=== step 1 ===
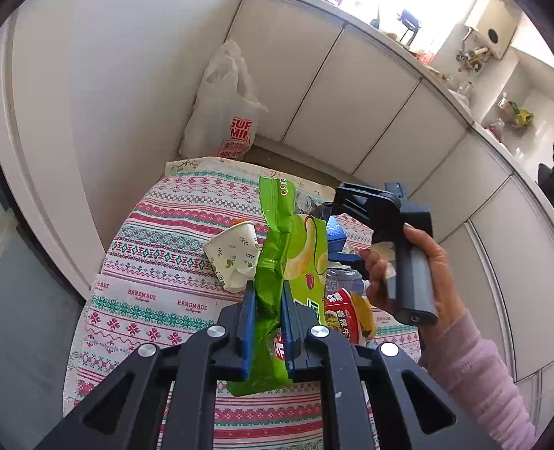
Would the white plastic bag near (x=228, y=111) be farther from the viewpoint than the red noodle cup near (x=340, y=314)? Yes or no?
Yes

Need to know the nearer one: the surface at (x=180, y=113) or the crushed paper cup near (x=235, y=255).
The crushed paper cup near (x=235, y=255)

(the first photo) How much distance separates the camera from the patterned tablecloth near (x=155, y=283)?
26.4 cm

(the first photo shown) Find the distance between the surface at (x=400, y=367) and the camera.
5.3 cm

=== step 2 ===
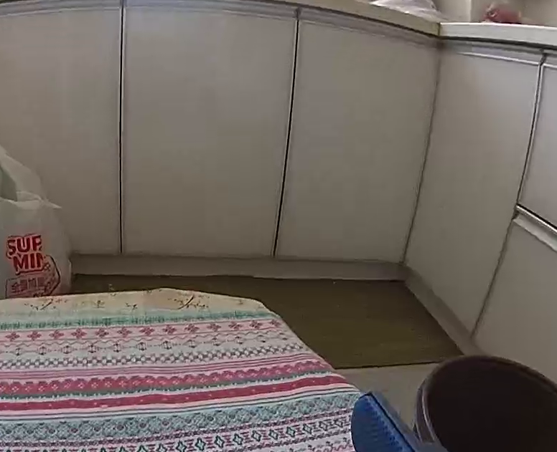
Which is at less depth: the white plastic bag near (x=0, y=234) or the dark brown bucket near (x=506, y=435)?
The dark brown bucket

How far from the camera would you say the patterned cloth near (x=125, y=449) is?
33.8 cm

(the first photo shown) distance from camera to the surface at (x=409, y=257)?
20.4 cm

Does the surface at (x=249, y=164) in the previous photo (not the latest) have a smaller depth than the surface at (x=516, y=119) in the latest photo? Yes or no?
Yes

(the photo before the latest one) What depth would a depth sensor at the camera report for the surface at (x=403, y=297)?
17.1 cm

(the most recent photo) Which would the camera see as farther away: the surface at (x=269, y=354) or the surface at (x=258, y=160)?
The surface at (x=258, y=160)

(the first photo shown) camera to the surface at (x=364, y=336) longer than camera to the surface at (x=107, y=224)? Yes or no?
No

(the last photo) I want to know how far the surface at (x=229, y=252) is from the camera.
114.4 cm

